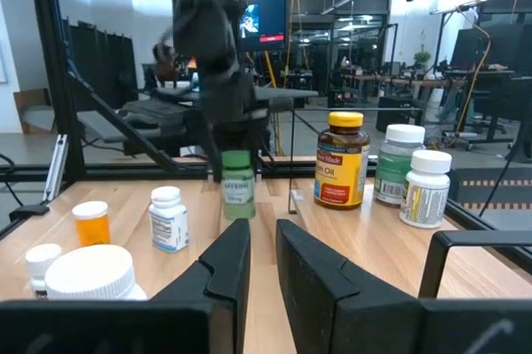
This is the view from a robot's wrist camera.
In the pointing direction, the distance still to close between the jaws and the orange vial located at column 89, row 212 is 29cm.
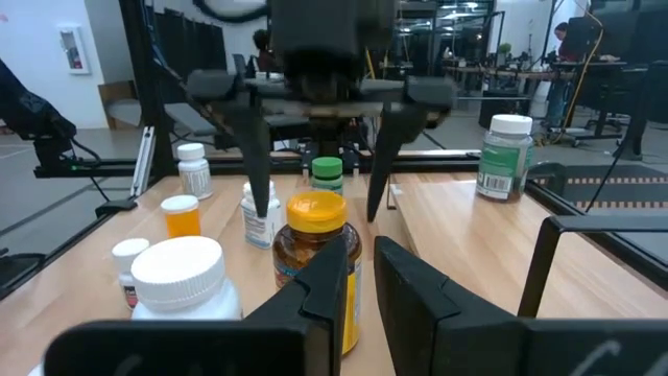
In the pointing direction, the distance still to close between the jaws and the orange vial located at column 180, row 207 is 30cm.
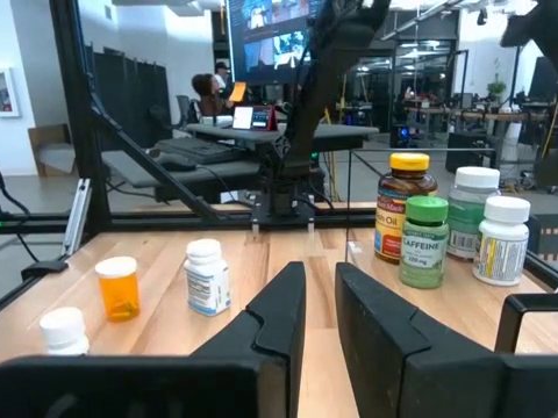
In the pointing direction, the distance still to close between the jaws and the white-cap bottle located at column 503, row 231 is 28cm.
